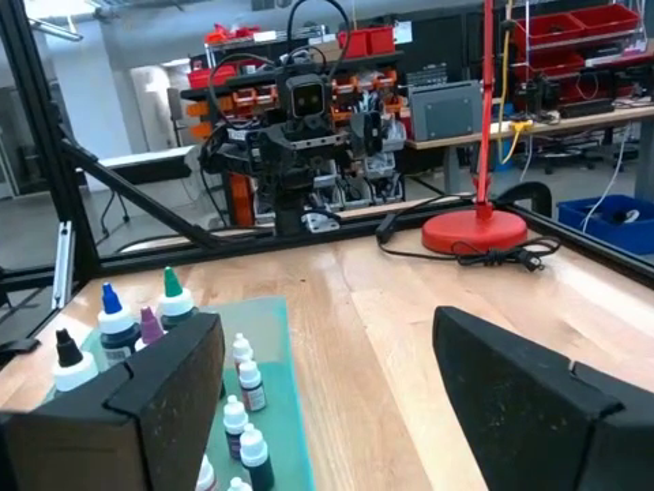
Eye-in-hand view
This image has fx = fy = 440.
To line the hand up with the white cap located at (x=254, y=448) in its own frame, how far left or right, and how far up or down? left 1.3 in, down 6.5 in
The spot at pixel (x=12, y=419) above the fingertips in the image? no
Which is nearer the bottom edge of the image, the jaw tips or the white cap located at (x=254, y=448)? the white cap located at (x=254, y=448)
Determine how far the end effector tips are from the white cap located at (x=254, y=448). 8.2 in
